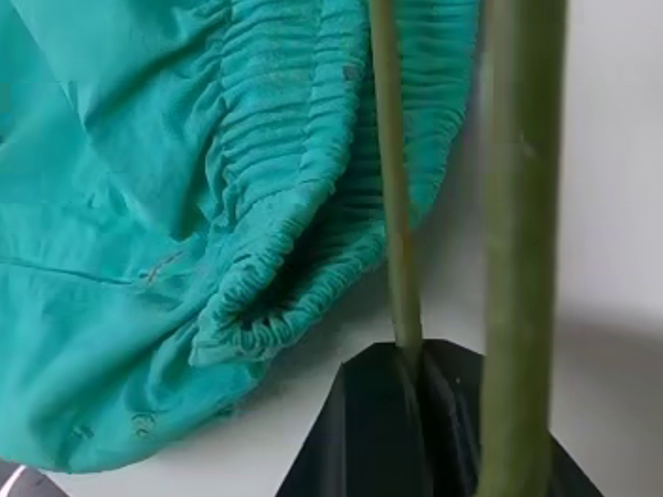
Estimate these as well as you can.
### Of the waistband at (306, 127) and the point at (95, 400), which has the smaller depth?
Looks like the waistband at (306, 127).

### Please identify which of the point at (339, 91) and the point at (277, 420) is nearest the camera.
Looks like the point at (339, 91).

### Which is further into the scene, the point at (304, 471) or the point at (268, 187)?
The point at (268, 187) is further away.

